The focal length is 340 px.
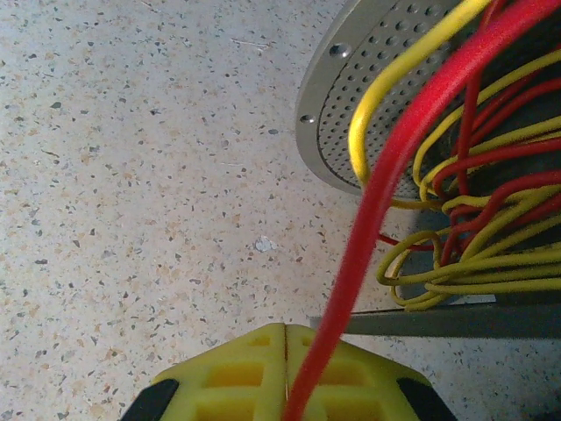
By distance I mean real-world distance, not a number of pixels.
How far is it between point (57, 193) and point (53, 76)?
0.059 meters

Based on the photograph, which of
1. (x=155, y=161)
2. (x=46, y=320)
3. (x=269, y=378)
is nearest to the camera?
(x=269, y=378)

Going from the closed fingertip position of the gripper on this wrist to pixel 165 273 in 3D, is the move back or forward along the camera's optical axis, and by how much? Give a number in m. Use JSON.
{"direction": "forward", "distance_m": 0.059}

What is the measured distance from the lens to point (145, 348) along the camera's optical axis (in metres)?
0.142

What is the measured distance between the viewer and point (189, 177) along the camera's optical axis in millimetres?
168

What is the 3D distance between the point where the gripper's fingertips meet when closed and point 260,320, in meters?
0.069

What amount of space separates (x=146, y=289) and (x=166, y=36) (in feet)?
0.447

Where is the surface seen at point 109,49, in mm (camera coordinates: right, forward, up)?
(-89, 174, 84)

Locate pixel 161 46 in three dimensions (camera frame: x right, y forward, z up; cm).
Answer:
(-6.5, 18.4, 9.1)

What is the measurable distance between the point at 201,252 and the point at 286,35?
0.477ft

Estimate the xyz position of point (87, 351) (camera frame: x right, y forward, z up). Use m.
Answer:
(-0.077, 0.135, -0.055)

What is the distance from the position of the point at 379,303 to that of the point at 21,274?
16.3cm

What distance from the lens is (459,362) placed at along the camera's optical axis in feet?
0.606

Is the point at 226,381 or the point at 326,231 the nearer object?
the point at 226,381

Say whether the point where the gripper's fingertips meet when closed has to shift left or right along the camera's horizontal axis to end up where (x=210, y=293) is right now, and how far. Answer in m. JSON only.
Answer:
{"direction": "left", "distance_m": 0.034}

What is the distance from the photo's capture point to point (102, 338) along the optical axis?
0.453ft

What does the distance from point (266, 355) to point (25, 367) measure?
0.368 feet

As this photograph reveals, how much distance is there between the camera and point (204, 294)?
155mm

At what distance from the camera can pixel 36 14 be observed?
168mm

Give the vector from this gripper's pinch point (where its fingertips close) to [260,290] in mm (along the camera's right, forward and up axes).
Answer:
(-11, 70, -2)

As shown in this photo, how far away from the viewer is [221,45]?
0.196 meters

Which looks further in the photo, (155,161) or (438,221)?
(438,221)

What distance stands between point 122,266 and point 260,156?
0.086 m

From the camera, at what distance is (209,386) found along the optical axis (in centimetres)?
6.4

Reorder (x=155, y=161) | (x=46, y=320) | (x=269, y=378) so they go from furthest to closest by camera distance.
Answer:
1. (x=155, y=161)
2. (x=46, y=320)
3. (x=269, y=378)

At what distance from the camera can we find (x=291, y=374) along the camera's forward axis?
6.4cm

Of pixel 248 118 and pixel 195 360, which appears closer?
pixel 195 360
